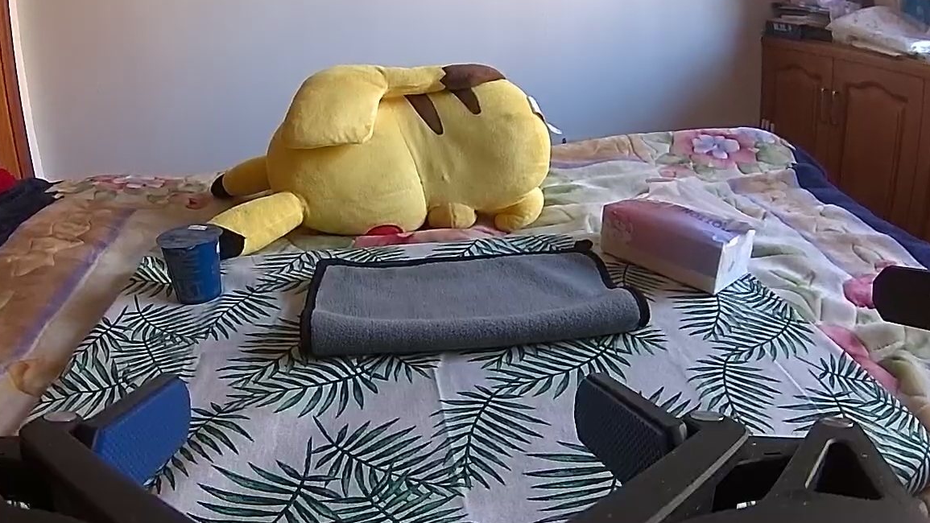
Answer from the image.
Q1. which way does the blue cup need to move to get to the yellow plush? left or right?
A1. right

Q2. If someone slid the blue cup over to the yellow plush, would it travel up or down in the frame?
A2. up

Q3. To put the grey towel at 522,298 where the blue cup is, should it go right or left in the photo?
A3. left

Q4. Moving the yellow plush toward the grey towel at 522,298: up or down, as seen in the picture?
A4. down

